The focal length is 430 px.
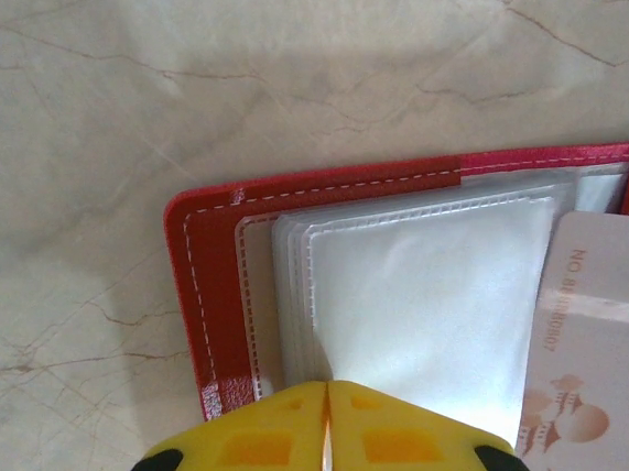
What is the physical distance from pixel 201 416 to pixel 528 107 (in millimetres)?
100

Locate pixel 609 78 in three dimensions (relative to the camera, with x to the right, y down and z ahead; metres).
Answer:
(0.063, -0.033, 0.090)

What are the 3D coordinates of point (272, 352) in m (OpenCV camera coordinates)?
(-0.009, 0.024, 0.089)

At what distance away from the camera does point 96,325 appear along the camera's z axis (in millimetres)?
85

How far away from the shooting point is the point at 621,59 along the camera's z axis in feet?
0.292

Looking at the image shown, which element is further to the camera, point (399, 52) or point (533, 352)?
point (533, 352)

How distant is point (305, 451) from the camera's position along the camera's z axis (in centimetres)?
6.3

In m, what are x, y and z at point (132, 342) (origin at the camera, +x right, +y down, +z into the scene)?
(-0.037, 0.022, 0.089)

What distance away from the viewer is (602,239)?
0.285 ft

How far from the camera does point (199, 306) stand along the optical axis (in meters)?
0.082

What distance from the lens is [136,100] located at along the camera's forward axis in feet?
0.231

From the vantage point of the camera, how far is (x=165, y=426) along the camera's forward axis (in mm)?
100

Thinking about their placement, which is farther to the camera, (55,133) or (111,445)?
(111,445)

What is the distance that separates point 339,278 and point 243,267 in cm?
1.8

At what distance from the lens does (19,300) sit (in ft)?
0.260

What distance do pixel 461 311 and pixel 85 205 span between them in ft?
0.246

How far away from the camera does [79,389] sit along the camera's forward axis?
9.0cm

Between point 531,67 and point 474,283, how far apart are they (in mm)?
45

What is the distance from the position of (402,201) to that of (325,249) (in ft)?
0.058

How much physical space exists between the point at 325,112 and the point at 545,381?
8.0 centimetres

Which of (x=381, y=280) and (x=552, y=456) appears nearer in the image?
(x=381, y=280)
